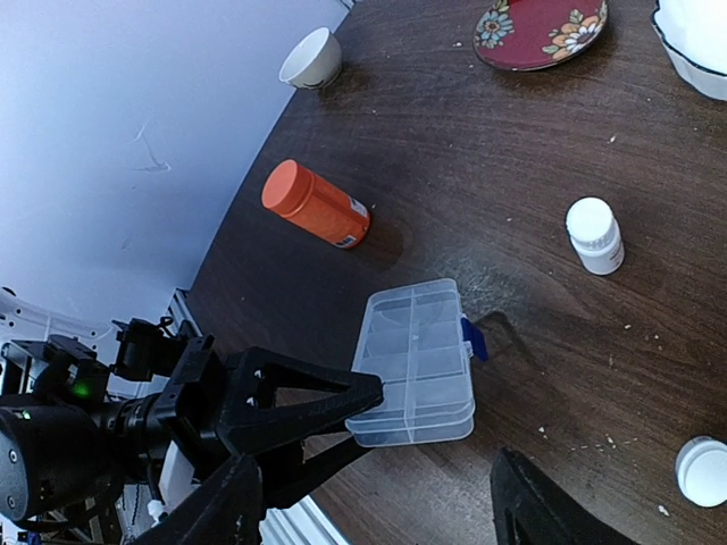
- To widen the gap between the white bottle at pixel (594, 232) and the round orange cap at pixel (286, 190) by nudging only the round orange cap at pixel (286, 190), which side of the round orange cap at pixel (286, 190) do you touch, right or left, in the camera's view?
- right
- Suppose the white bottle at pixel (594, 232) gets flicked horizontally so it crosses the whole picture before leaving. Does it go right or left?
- left
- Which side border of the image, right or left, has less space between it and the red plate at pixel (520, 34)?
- right
